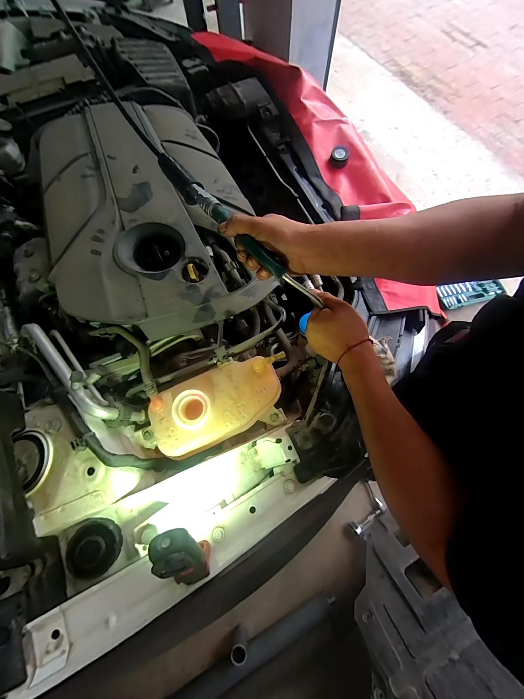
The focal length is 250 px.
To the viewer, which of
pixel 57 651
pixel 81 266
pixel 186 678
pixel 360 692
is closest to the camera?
pixel 57 651

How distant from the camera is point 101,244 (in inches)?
18.41

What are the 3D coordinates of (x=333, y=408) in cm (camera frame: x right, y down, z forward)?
(12.8, 10.6, 44.9)

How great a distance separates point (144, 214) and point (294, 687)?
5.211 ft

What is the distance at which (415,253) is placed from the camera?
30.3 centimetres

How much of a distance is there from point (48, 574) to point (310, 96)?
3.894ft

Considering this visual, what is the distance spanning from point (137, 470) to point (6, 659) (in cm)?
23.0

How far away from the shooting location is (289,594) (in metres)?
1.078

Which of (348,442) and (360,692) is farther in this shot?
(360,692)

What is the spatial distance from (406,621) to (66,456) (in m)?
1.050

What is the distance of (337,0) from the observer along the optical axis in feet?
4.493

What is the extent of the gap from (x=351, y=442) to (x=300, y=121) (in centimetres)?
86.6

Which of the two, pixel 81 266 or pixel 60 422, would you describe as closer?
pixel 60 422

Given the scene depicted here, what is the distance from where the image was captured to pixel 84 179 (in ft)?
1.714

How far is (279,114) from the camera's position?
2.466ft

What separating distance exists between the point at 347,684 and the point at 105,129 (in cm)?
181.8

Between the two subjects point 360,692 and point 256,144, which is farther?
point 360,692

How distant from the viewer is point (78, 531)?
1.145 ft

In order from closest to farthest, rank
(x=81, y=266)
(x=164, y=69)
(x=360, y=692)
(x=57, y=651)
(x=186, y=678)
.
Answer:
(x=57, y=651)
(x=81, y=266)
(x=164, y=69)
(x=360, y=692)
(x=186, y=678)

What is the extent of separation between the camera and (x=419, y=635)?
71.3 cm

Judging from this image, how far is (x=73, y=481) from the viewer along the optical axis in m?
0.357

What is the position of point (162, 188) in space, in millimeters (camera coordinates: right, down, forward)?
(-206, -334, 523)

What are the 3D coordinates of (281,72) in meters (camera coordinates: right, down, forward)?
(0.057, -0.830, 0.752)
